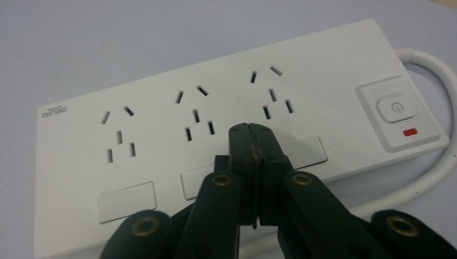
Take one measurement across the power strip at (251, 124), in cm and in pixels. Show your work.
True size ≈ 21.5 cm
Edges: (36, 187), (411, 79)
Apparent size = √((411 - 36)² + (187 - 79)²) = 390 px
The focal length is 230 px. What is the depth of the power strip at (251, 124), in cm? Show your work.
Distance from the camera = focal length × true size / apparent size = 230 × 21.5 / 390 = 12.7 cm
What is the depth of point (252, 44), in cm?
17.6
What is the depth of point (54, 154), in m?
0.130
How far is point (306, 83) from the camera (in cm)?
13.4
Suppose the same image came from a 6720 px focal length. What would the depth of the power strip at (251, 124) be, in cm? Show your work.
Distance from the camera = focal length × true size / apparent size = 6720 × 21.5 / 390 = 370.5 cm
